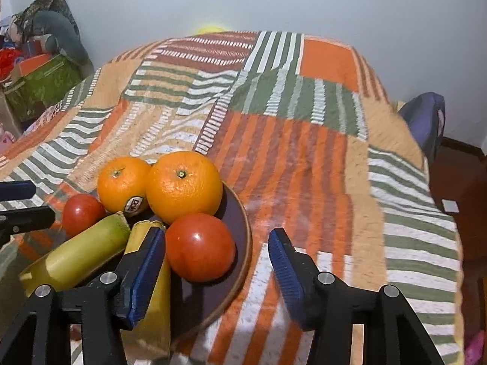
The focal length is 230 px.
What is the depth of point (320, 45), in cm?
41.0
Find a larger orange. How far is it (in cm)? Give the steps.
Pixel: (183, 181)
Edge pixels: (146, 193), (220, 177)
Size in pixels = √((220 - 146)² + (193 - 177)²) = 76 px
Actual size ≈ 6.3 cm
Depth = focal length · actual size / size in pixels = 230 · 6.3 / 76 = 19.1 cm
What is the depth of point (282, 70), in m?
0.357
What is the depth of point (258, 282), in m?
0.159
